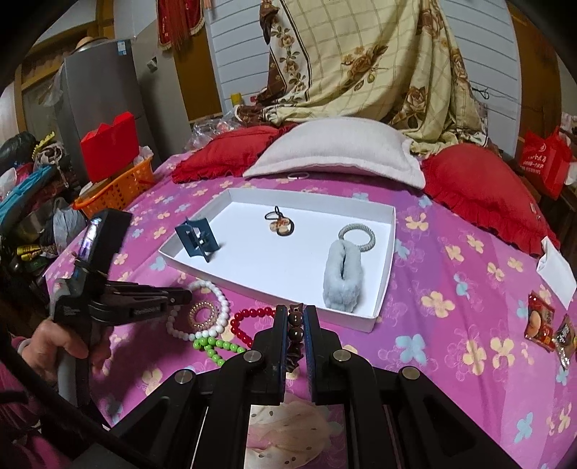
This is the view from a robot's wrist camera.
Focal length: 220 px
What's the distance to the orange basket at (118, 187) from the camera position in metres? 0.524
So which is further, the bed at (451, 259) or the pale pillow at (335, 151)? pale pillow
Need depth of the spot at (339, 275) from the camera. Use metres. 0.222
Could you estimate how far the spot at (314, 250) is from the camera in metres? 0.322
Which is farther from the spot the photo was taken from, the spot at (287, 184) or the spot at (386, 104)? spot at (386, 104)
